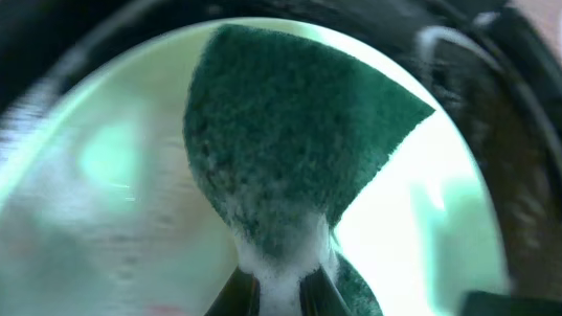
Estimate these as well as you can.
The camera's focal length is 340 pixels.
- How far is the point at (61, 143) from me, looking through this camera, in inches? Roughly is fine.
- approximately 4 in
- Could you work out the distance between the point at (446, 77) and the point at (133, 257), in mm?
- approximately 182 mm
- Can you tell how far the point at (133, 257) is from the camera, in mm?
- approximately 107 mm
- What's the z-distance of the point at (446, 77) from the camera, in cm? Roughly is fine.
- approximately 19 cm
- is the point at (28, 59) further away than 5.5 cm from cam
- yes
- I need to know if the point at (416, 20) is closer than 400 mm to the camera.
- yes
